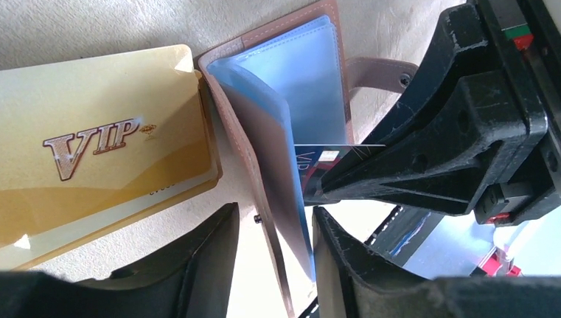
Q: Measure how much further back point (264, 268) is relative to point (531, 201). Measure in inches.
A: About 4.9 in
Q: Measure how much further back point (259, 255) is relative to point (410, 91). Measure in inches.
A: About 3.9 in
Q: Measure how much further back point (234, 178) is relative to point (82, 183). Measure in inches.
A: About 3.1 in
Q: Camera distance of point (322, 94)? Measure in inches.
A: About 7.3 in
